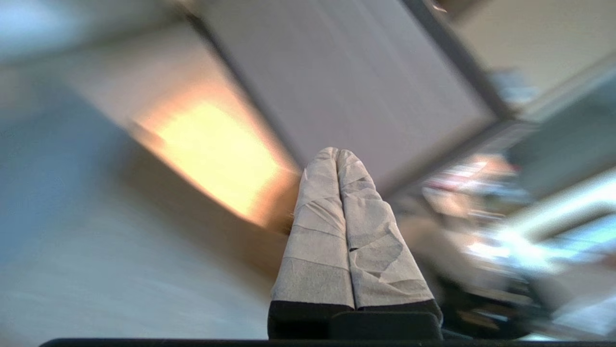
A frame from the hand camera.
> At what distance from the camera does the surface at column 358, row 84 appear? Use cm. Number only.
66.2
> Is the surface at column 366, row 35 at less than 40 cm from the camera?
no
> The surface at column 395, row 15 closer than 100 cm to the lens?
yes
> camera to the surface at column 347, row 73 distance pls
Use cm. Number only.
65.3
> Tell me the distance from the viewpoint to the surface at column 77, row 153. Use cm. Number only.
58.0
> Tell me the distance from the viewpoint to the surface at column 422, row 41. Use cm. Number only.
61.7
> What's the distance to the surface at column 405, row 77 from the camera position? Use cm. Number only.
64.0
